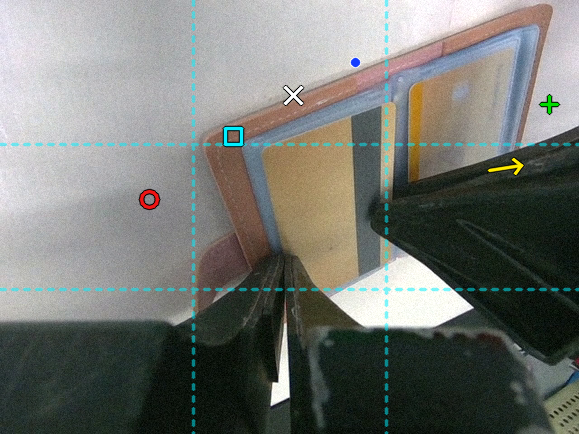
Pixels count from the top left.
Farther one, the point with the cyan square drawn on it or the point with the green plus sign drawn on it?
point with the green plus sign drawn on it
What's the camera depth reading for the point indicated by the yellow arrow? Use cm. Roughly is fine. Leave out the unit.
12
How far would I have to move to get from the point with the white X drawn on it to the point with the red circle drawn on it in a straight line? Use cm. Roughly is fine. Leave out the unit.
6
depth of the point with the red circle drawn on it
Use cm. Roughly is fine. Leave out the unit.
11
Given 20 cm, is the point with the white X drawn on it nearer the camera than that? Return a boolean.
True
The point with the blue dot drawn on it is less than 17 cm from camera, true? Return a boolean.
True
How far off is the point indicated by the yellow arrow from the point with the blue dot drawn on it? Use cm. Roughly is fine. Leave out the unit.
7
